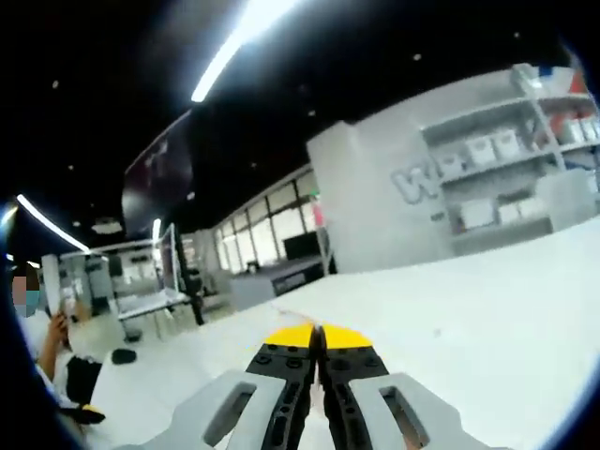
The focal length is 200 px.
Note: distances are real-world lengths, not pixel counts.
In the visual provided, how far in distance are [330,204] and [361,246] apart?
0.765 m

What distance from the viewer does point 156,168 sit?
567 millimetres

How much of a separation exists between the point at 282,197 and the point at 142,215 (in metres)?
3.933

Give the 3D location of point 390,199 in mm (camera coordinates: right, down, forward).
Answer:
(1027, -455, 2470)

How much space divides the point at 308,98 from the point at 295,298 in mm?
2419

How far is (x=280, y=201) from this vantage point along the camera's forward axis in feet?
14.833

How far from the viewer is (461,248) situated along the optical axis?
194.2 centimetres

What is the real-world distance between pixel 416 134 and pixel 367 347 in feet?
9.170

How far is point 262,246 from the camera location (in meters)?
4.969

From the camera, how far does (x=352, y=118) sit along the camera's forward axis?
260.0 centimetres

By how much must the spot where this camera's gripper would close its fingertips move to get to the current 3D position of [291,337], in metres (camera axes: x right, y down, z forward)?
(-0.022, -0.004, -0.038)

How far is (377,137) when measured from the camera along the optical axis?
8.040ft

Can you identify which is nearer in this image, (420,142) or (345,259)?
(420,142)

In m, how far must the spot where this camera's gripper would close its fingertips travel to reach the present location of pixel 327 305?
0.542

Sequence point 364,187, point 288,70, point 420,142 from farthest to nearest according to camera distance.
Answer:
1. point 364,187
2. point 420,142
3. point 288,70

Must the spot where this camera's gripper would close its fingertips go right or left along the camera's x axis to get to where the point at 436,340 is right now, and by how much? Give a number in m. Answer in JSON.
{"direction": "right", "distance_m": 0.203}

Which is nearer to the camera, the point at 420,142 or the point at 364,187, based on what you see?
the point at 420,142

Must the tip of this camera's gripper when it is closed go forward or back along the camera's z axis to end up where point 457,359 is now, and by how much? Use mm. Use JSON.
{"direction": "forward", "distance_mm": 60}

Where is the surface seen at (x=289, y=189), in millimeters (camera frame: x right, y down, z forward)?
(-519, -974, 4343)

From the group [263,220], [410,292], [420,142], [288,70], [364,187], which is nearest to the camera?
[410,292]

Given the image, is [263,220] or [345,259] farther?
[263,220]

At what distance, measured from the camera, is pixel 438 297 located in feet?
1.408

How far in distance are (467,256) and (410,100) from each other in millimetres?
2488

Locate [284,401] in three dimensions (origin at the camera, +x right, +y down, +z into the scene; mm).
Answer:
(-9, 54, 46)

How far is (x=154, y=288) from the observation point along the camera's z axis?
4.458 m

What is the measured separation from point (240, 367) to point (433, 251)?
2500 millimetres

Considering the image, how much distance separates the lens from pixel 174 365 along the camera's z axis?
0.306m
